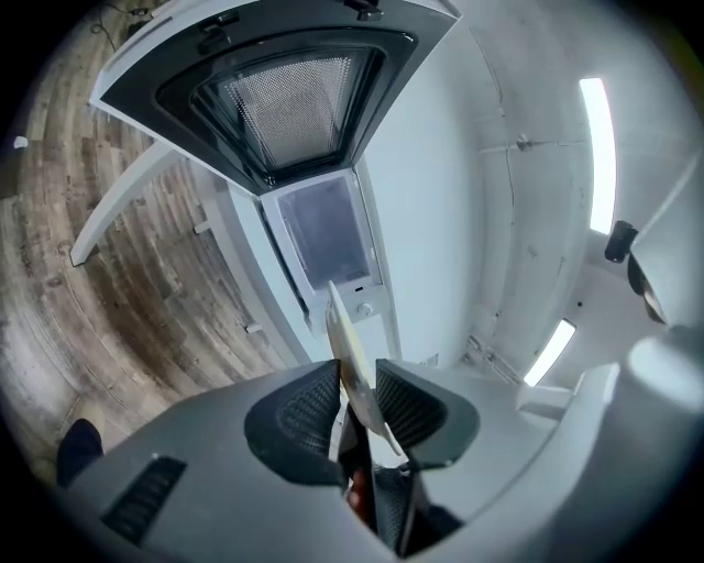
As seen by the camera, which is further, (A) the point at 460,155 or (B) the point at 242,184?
(A) the point at 460,155

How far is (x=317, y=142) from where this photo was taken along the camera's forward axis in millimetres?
216

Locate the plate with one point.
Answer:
(350,353)

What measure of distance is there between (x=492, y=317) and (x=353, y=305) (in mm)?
2907

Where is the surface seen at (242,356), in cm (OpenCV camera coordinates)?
(-85.2, 57.9, 106.6)

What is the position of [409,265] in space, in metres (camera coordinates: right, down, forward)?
(0.627, -0.176, 1.836)

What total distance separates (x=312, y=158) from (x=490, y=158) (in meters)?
2.44

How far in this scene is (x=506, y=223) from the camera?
1.61 metres

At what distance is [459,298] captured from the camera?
229.4 cm

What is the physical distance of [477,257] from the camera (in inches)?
82.43

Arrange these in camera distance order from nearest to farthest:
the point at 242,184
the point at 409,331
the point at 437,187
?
1. the point at 242,184
2. the point at 437,187
3. the point at 409,331

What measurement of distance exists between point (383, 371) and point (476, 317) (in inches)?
132.40

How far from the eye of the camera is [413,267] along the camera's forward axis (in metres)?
1.86

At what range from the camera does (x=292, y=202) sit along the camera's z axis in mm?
370

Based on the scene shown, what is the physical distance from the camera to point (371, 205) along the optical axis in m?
1.49

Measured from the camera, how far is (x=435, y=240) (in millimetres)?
1798

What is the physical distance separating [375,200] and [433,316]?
1787 millimetres

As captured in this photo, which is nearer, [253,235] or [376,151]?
[253,235]
